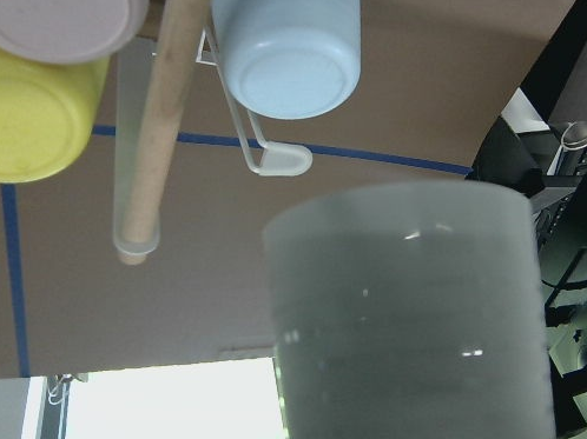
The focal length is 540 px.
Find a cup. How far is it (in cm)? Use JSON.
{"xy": [408, 304], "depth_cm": 10.5}
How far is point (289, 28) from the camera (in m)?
0.208
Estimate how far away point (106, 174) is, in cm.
44.4
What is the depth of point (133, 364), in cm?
67.9
